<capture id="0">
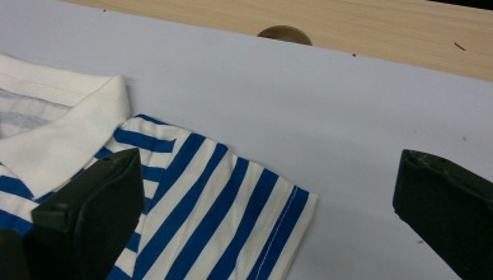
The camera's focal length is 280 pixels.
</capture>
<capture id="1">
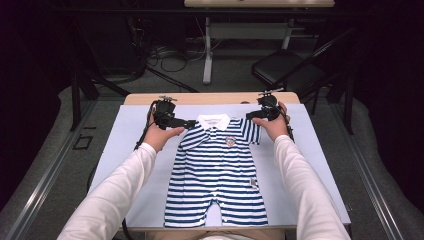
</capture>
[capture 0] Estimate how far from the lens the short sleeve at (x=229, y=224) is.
~148 mm

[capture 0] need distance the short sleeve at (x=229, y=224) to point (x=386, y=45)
~191 mm

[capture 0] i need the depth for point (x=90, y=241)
~60 mm

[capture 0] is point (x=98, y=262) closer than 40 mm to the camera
No

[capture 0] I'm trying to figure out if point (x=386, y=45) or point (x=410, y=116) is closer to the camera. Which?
Point (x=410, y=116)

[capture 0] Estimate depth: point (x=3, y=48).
~214 mm

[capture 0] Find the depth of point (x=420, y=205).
~81 mm

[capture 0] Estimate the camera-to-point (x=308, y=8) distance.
~247 mm

